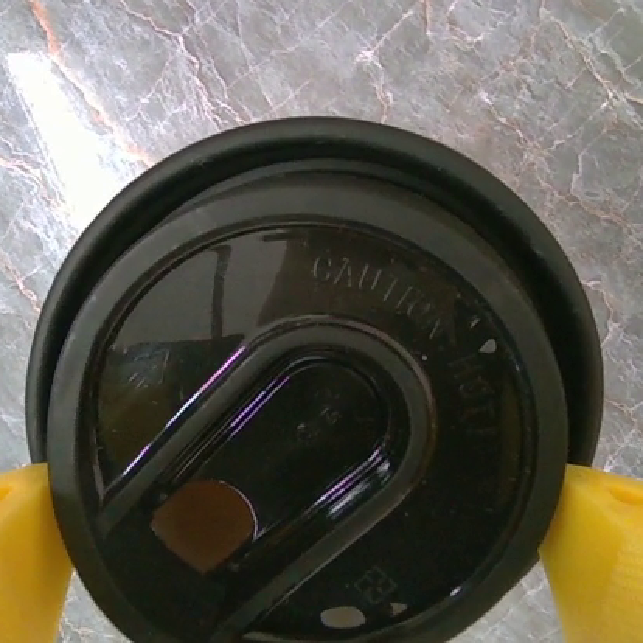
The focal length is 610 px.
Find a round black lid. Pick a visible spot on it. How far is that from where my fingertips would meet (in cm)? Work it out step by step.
Where the fingertips would meet: pixel (310, 493), depth ≈ 9.3 cm
Round black lid: pixel (309, 387), depth ≈ 8.6 cm
Forward = object depth - fingertip depth = 8.6 - 9.3 = -0.7 cm
Right of the fingertips ≈ 0.0 cm
Down from the fingertips ≈ -1.8 cm
Straight-line distance = √(forward² + right² + down²) = √((-0.7)² + 0.0² + (-1.8)²) = 1.9 cm
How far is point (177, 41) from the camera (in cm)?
19.9
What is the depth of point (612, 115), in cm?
18.9
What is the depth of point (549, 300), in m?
0.09
